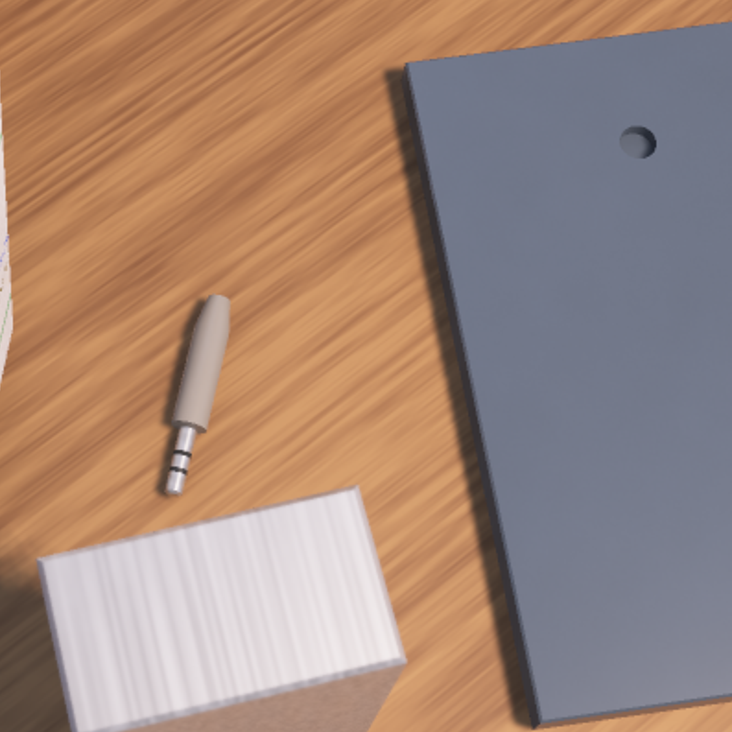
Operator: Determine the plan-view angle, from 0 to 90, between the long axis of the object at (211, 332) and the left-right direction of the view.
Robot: about 79°
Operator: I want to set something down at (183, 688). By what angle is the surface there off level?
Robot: about 0°
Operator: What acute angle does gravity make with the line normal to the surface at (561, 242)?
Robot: about 0°
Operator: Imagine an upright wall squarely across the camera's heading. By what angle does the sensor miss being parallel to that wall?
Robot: about 70°
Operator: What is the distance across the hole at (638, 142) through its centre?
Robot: about 0.3 inches
